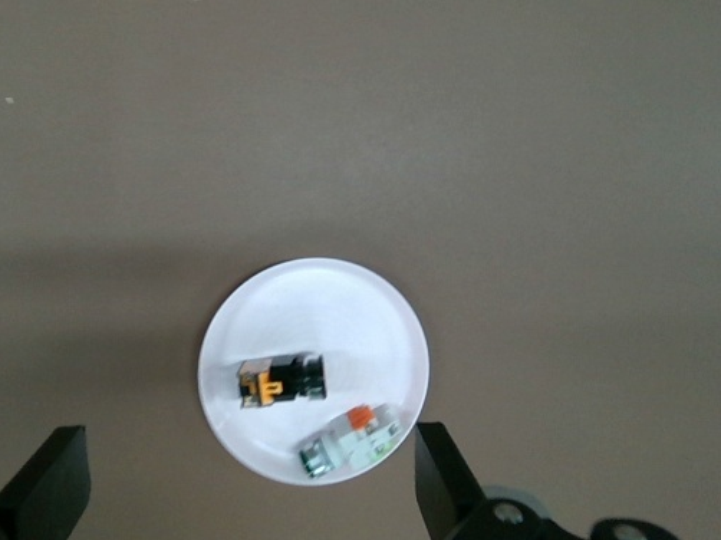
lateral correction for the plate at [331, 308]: Right by 0.049 m.
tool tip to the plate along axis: 0.288 m.
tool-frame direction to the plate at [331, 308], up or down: Down.
